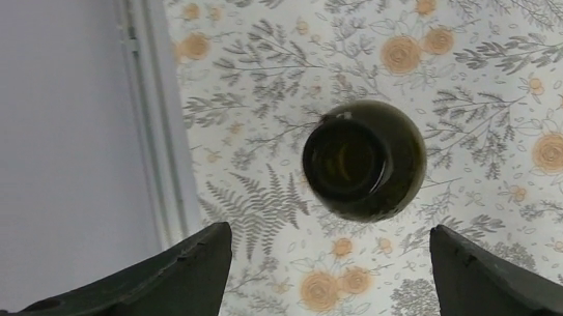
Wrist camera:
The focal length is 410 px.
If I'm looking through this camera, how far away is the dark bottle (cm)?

13.7 cm

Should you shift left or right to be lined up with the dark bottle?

Right

